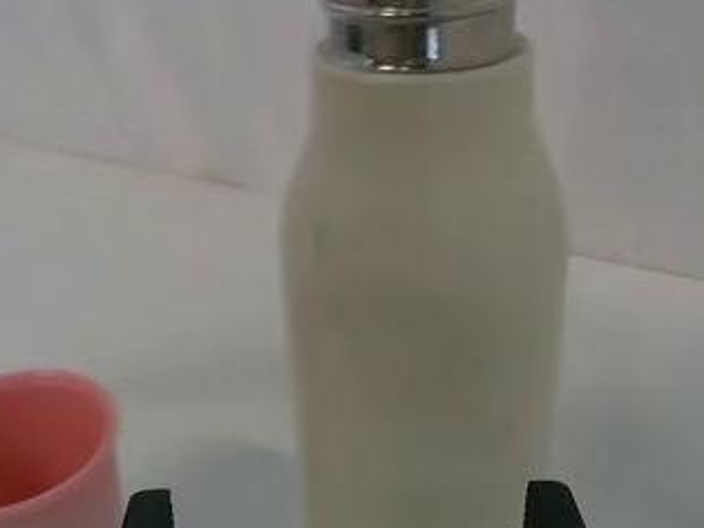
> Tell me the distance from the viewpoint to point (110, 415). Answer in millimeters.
275 millimeters
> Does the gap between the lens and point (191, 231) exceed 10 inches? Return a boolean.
True
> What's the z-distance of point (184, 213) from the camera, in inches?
23.1 inches
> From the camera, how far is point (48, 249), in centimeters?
55.6 centimeters
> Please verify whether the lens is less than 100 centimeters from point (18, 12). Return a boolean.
True
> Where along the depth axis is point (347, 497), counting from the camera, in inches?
8.8 inches
